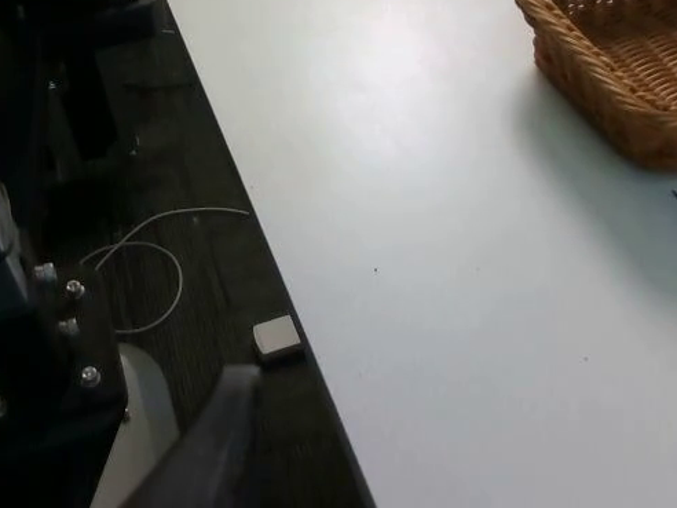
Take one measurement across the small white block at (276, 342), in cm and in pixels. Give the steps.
Actual span ~ 7.3 cm
Opposite edges: (270, 319), (283, 364)
Apparent span = sqrt((283 - 270)**2 + (364 - 319)**2) = 47 px
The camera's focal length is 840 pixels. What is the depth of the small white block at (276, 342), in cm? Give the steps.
Depth = focal length * actual span / apparent span = 840 * 7.3 / 47 = 130.5 cm
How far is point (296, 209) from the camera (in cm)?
52.8
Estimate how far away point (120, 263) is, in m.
1.502
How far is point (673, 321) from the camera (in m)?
0.462
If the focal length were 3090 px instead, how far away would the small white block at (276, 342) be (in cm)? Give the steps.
Depth = focal length * actual span / apparent span = 3090 * 7.3 / 47 = 479.9 cm
